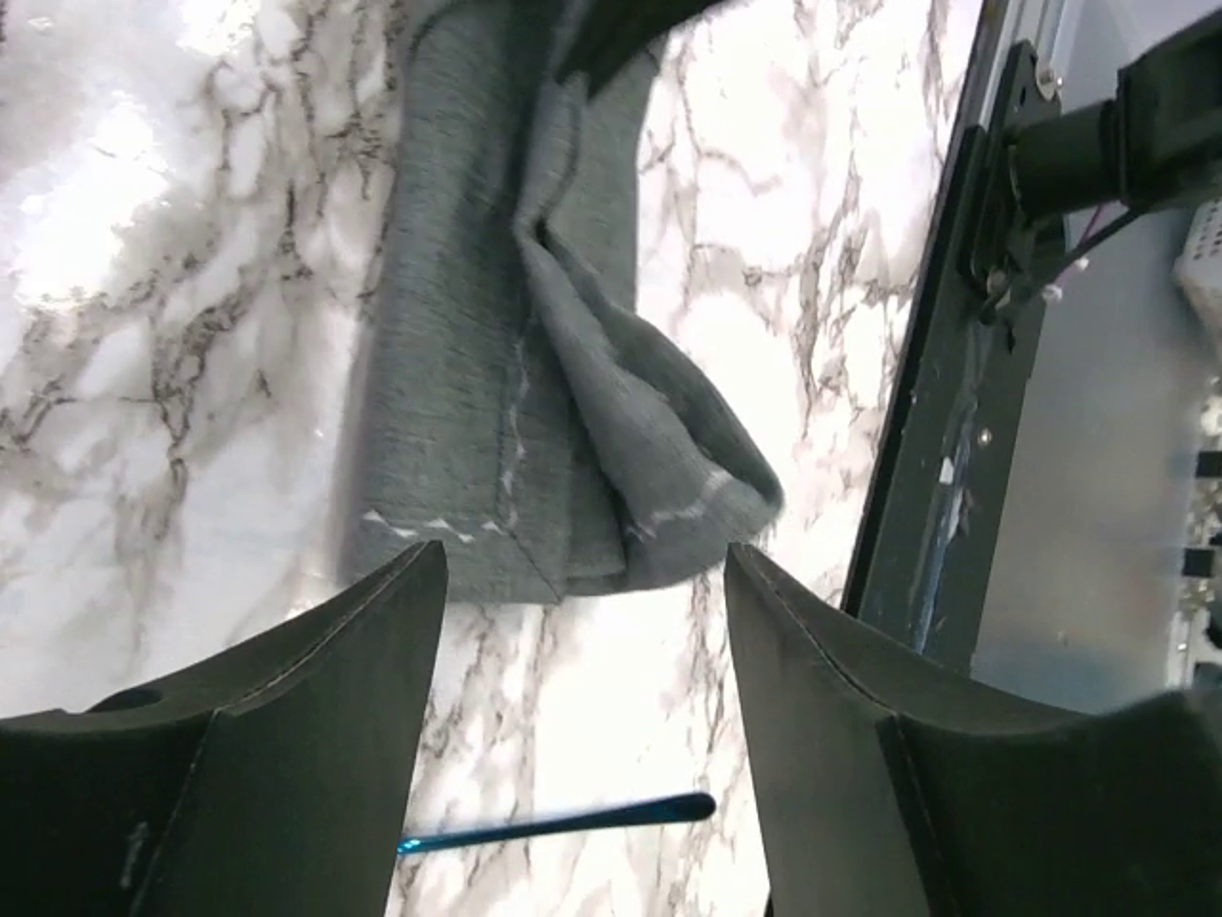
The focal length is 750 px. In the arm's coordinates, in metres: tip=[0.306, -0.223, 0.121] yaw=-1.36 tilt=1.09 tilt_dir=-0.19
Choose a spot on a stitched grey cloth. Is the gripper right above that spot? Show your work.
Stitched grey cloth: at (541, 434)
Going straight down, the gripper lands at: (394, 550)
Gap right in the picture ≈ 0.042 m
Gap up in the picture ≈ 0.037 m
Picture right, in the arm's axes = (cos(yaw), sin(yaw)) = (cos(-1.36), sin(-1.36)) = (0.209, -0.978)
Picture up, in the arm's axes = (-sin(yaw), cos(yaw)) = (0.978, 0.209)
Move = gap right × picture right + gap up × picture up = 0.042 × (0.209, -0.978) + 0.037 × (0.978, 0.209) = (0.045, -0.033) m
New position = tip + move = (0.306, -0.223) + (0.045, -0.033) = (0.351, -0.256) m
Distance to move = √(0.045² + (-0.033)²) = 0.056 m
Lined up (within 0.02 m)? 0.056 ≥ 0.02, so no
